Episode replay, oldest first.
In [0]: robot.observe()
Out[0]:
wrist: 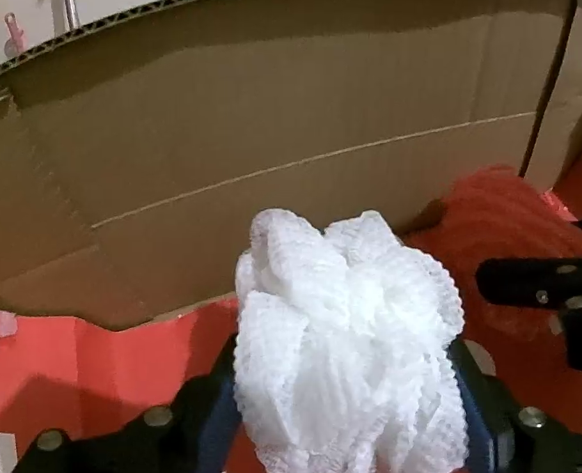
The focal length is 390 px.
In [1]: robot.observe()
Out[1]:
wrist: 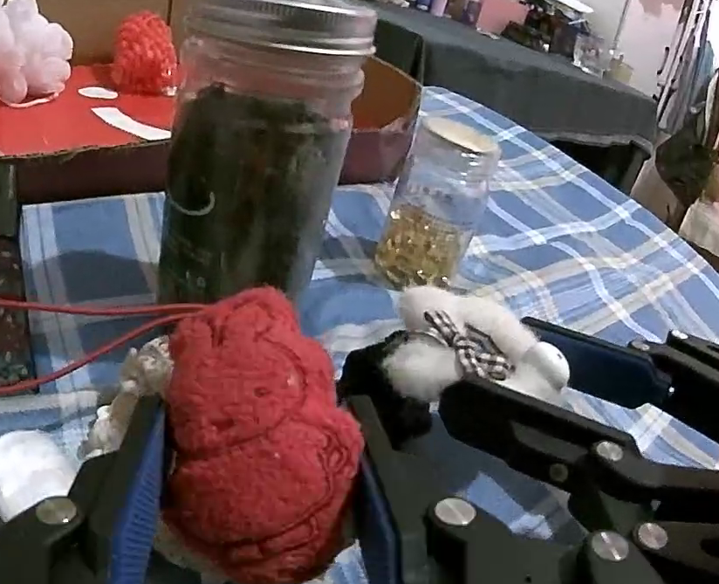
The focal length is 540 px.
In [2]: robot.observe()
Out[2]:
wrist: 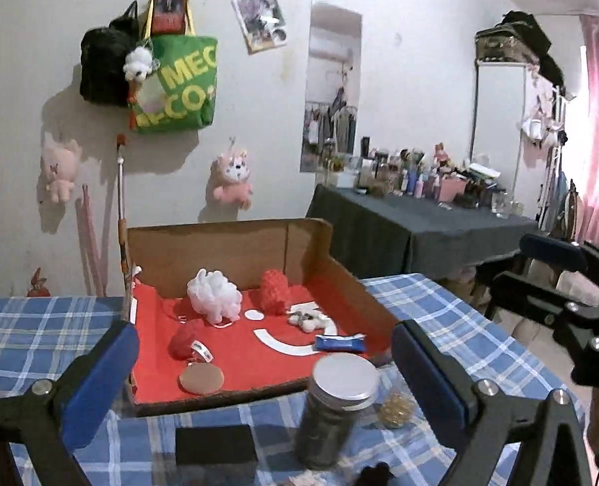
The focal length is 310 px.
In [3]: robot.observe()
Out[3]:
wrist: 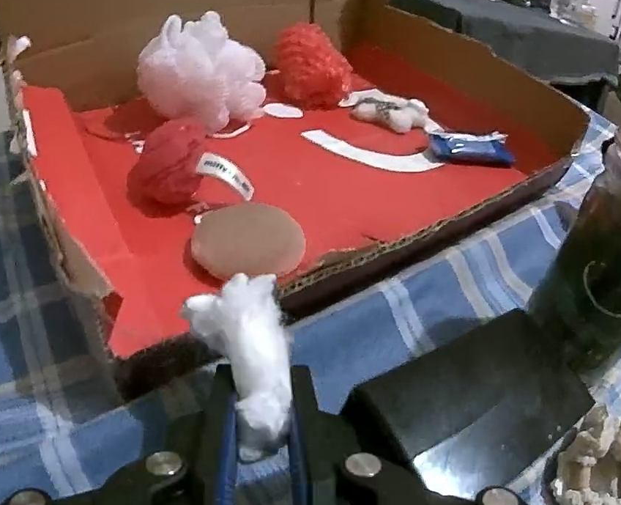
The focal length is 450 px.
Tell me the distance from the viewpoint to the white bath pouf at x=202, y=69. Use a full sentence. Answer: The z-distance from the camera to the white bath pouf at x=202, y=69 is 269 mm.
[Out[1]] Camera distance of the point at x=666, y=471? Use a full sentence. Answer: Along the camera's viewing axis, the point at x=666, y=471 is 102 mm out.
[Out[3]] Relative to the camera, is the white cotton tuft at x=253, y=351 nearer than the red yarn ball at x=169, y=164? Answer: Yes.
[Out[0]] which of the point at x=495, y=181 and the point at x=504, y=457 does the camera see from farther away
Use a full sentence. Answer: Between the point at x=495, y=181 and the point at x=504, y=457, the one lying at greater depth is the point at x=495, y=181.
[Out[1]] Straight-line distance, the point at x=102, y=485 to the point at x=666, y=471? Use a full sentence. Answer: distance from the point at x=102, y=485 to the point at x=666, y=471 is roughly 116 mm
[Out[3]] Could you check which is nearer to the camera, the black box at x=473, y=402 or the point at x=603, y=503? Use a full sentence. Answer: Between the black box at x=473, y=402 and the point at x=603, y=503, the one closer to the camera is the black box at x=473, y=402.
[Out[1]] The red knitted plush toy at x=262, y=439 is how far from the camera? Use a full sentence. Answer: The camera sees the red knitted plush toy at x=262, y=439 at a depth of 96 mm.
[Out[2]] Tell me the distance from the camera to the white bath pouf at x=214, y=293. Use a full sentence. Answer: The image puts the white bath pouf at x=214, y=293 at a depth of 445 mm.
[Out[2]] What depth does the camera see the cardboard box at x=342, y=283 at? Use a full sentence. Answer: In camera coordinates, the cardboard box at x=342, y=283 has a depth of 534 mm.
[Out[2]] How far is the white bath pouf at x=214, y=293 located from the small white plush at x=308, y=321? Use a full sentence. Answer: As the crow flies, the white bath pouf at x=214, y=293 to the small white plush at x=308, y=321 is 156 mm.
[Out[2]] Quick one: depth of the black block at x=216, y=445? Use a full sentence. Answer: The distance from the camera to the black block at x=216, y=445 comes out to 212 mm.
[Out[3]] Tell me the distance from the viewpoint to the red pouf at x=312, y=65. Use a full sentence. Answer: Looking through the camera, the red pouf at x=312, y=65 is about 347 mm away.
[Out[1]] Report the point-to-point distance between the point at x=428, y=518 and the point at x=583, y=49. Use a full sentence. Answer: The estimated distance from the point at x=583, y=49 to the point at x=428, y=518 is 1698 mm.
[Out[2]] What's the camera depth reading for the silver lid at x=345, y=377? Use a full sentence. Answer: The distance from the camera to the silver lid at x=345, y=377 comes out to 234 mm.
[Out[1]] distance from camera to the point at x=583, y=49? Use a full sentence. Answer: In camera coordinates, the point at x=583, y=49 has a depth of 1427 mm.
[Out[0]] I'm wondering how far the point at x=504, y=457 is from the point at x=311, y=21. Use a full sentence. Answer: The point at x=504, y=457 lies at a distance from the point at x=311, y=21 of about 123 mm.
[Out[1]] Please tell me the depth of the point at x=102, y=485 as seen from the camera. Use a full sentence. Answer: The distance from the camera to the point at x=102, y=485 comes out to 80 mm.
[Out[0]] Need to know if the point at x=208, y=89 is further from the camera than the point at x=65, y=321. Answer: No.
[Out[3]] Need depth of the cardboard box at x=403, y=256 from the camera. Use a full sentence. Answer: The distance from the camera to the cardboard box at x=403, y=256 comes out to 201 mm.
